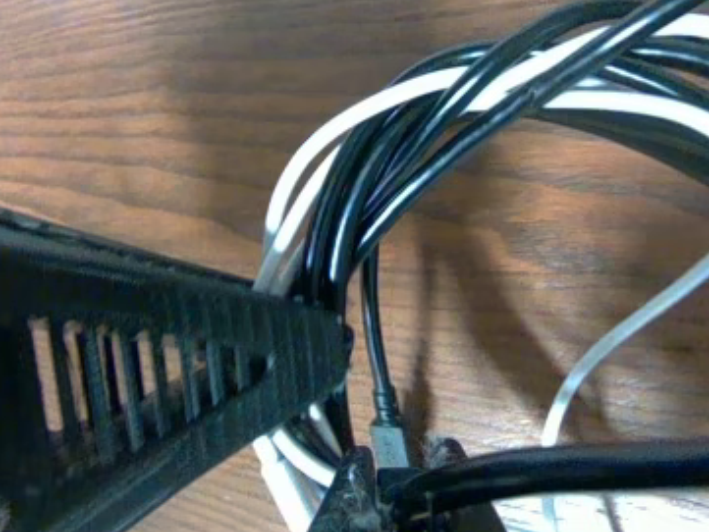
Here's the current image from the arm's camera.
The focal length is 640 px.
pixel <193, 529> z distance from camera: 22.7 centimetres.
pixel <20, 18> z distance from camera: 33.7 centimetres.
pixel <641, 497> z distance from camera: 14.6 centimetres.
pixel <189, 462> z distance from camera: 10.7 centimetres.
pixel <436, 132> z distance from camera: 11.6 centimetres.
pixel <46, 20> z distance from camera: 32.2 centimetres.
